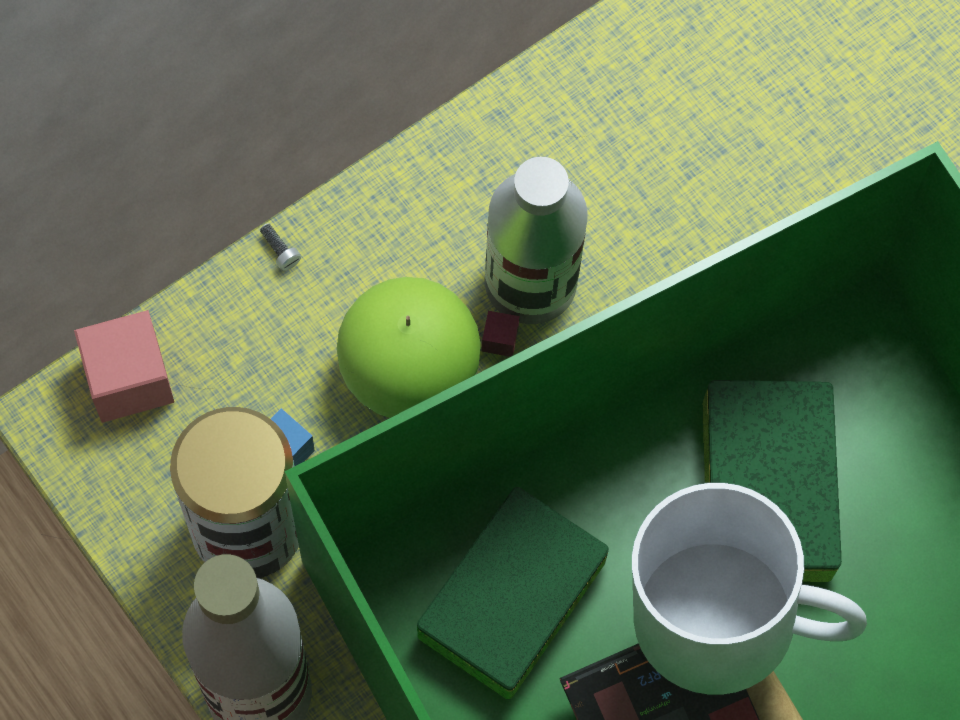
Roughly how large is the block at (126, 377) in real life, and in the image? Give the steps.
Real size ≈ 5.8 cm
Endpoints: (111, 320), (136, 412)
Size in pixels = √((136 - 111)² + (412 - 320)²) = 95 px
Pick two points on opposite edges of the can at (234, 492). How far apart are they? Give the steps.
Real size ≈ 5.9 cm
Endpoints: (177, 496), (287, 490)
Size in pixels = √((287 - 177)² + (496 - 490)²) = 110 px
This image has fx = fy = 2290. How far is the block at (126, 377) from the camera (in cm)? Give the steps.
Distance = focal length × real size / size in pixels = 2290 × 5.8 / 95 = 139.8 cm
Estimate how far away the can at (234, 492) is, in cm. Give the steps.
Distance = focal length × real size / size in pixels = 2290 × 5.9 / 110 = 122.8 cm
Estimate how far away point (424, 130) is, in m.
1.436
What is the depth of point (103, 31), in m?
1.680
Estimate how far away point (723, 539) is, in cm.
125.8
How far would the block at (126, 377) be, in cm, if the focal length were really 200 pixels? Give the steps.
Distance = focal length × real size / size in pixels = 200 × 5.8 / 95 = 12.2 cm
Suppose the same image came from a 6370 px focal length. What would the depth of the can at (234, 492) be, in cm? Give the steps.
Distance = focal length × real size / size in pixels = 6370 × 5.9 / 110 = 341.7 cm
